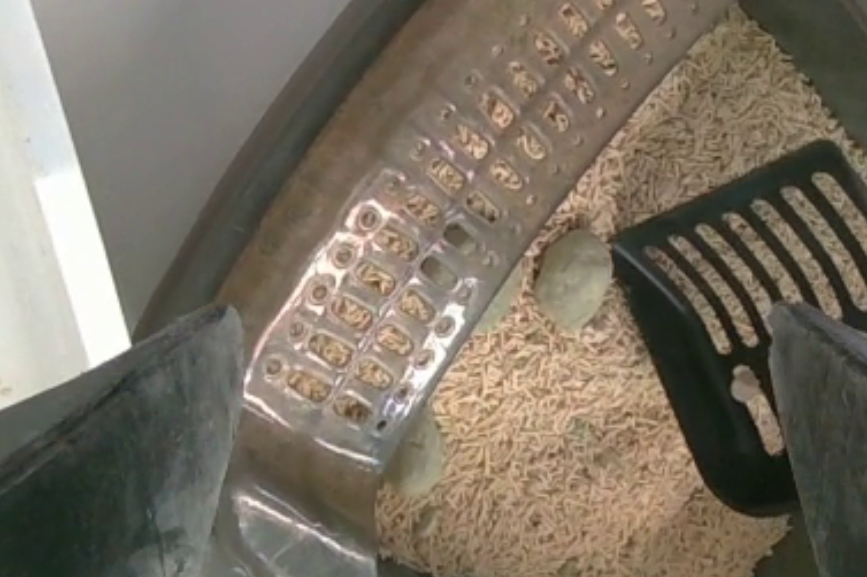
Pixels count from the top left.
**Under 3.9 centimeters from my fingertips to the box at (444,54)?
A. No
B. Yes**
A. No

